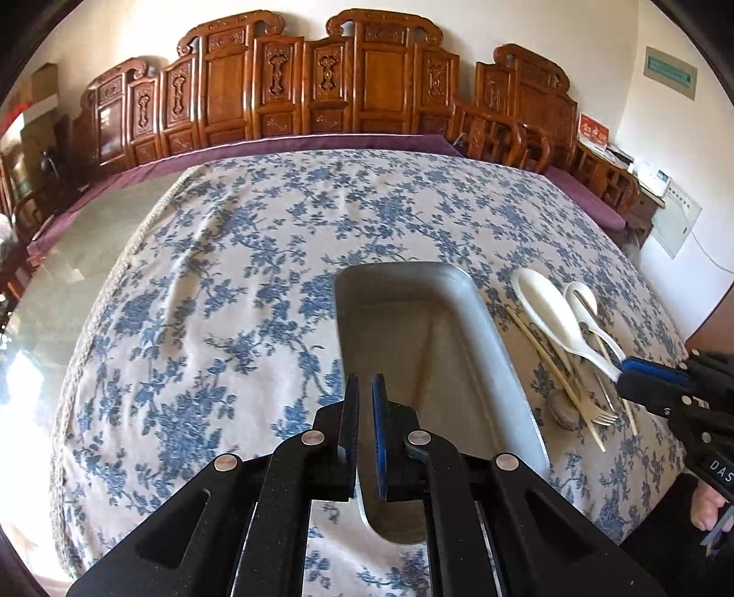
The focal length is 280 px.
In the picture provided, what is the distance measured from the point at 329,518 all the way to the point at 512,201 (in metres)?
0.59

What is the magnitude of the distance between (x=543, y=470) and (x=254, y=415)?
0.712ft

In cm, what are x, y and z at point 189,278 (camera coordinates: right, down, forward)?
(-21.3, -4.1, 28.9)

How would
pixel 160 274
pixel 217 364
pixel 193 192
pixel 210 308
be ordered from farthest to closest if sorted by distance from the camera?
pixel 193 192, pixel 160 274, pixel 210 308, pixel 217 364

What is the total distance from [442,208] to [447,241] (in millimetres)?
96

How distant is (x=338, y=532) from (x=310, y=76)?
140.2cm

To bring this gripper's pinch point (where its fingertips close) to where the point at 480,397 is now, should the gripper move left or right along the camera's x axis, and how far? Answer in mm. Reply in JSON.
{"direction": "right", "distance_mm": 99}

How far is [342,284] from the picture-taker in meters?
0.24

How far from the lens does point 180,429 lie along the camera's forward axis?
0.18 m

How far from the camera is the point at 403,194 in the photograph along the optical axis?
0.45 m

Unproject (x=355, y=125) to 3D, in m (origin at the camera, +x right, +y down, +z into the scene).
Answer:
(-0.051, -0.832, 1.056)

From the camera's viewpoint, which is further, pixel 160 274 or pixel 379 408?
pixel 160 274

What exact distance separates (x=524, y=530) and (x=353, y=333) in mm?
225

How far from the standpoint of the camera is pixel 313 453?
7.4cm

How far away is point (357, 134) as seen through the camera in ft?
3.43

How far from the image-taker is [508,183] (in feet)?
1.83

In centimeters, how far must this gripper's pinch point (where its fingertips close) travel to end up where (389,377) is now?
10.6

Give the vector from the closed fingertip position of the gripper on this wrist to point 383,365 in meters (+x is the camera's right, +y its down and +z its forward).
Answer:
(0.015, 0.011, 0.109)

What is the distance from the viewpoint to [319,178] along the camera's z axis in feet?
1.53

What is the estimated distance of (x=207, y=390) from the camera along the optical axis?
0.21 m

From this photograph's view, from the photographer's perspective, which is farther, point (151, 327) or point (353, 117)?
point (353, 117)

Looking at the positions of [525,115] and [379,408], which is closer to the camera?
[379,408]

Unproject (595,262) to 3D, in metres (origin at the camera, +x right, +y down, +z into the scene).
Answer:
(0.426, -0.092, 0.392)

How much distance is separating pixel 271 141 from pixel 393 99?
56.8 centimetres

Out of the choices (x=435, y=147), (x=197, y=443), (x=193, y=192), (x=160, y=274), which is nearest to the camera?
(x=197, y=443)

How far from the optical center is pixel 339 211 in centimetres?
39.4

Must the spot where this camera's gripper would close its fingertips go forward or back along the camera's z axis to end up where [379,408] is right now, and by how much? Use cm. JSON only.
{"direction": "back", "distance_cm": 3.6}
